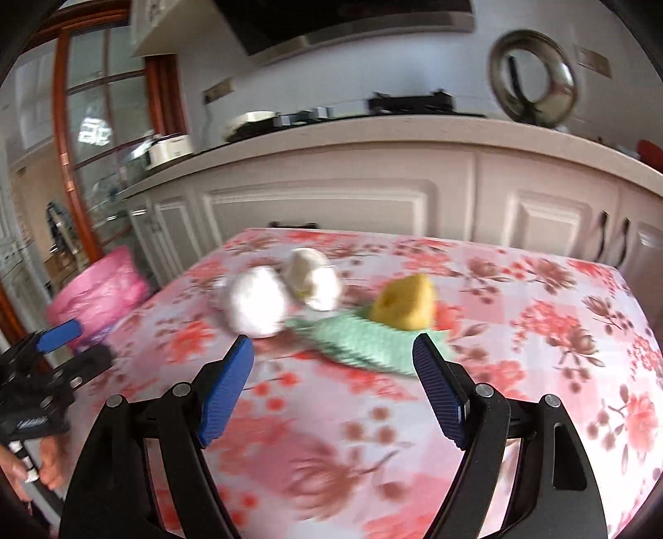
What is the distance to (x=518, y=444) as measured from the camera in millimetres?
120

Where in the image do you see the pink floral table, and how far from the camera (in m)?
(538, 331), 0.202 m

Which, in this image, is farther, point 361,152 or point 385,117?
point 361,152

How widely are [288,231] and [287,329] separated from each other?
292mm

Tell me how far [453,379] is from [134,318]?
45.1 cm

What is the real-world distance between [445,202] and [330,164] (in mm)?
215

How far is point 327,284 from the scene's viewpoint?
28.1 centimetres

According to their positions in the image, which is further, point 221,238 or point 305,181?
point 221,238

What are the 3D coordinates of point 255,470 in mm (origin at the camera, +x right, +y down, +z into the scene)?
(-58, 146, 142)

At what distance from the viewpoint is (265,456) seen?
15.3 centimetres

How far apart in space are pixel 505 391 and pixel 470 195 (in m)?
0.308

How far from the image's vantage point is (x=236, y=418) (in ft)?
0.599

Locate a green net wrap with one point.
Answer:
[365, 339]

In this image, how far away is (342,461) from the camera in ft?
0.477

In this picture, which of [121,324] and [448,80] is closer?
[121,324]

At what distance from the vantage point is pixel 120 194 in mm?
920

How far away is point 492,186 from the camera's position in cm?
33.1

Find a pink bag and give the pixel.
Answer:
(99, 290)

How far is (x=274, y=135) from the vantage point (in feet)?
1.381

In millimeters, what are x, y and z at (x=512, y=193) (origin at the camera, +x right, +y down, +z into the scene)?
(284, -127, 319)

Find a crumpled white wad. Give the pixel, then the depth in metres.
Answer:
[259, 304], 0.238 metres
